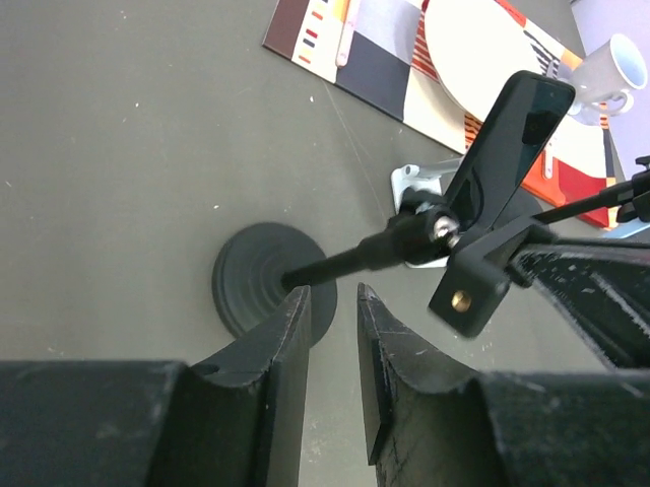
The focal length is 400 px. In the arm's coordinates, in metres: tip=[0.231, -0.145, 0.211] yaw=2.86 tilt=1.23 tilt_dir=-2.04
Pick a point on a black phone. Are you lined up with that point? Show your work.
Black phone: pixel (533, 101)
Going straight down, the gripper lands at: (221, 335)
Offset right in the picture ≈ 0.189 m
Offset up in the picture ≈ 0.171 m
Picture right, in the arm's axes = (cos(yaw), sin(yaw)) = (cos(2.86), sin(2.86)) = (-0.961, 0.278)
Picture up, in the arm's axes = (-sin(yaw), cos(yaw)) = (-0.278, -0.961)
Move = offset right × picture right + offset up × picture up = 0.189 × (-0.961, 0.278) + 0.171 × (-0.278, -0.961) = (-0.229, -0.112) m
Target = tip + move = (0.231, -0.145) + (-0.229, -0.112) = (0.002, -0.257) m
Distance to move = √((-0.229)² + (-0.112)²) = 0.255 m
Lined up (within 0.02 m)? 0.255 ≥ 0.02, so no
